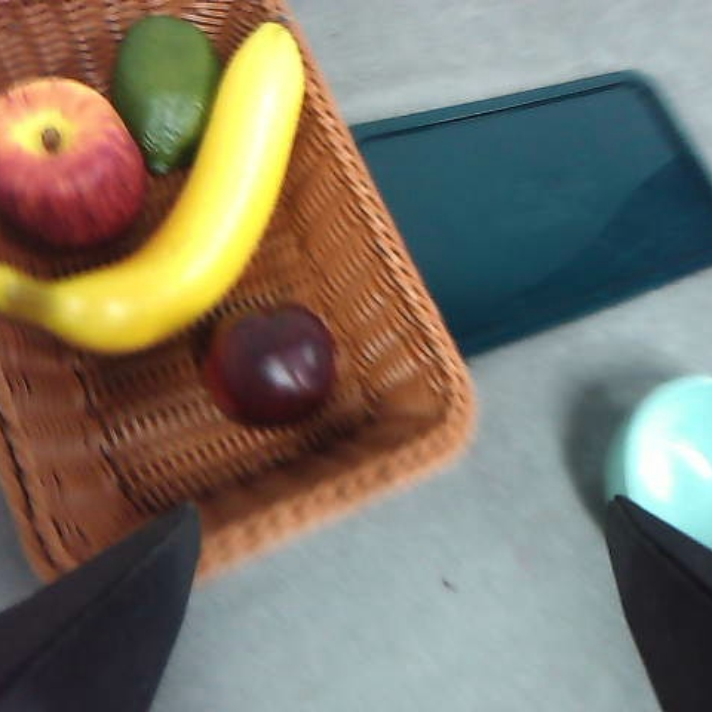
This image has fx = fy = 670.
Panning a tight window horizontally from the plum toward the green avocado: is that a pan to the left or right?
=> left
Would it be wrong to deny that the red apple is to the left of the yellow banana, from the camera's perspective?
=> yes
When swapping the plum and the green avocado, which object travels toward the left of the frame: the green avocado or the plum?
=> the plum
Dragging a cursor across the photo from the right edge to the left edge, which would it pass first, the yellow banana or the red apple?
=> the yellow banana
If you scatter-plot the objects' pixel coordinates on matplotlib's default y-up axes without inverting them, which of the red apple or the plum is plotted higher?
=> the plum
